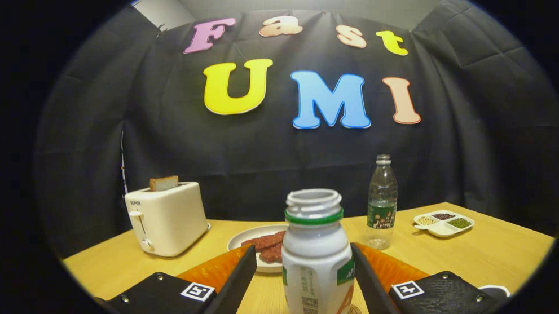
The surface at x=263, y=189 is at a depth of 64.9 cm.
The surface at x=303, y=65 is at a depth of 68.0 cm.
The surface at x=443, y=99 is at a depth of 61.7 cm.
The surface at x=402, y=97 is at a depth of 66.0 cm.
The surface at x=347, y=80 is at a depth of 67.2 cm.
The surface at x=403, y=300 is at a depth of 4.2 cm.
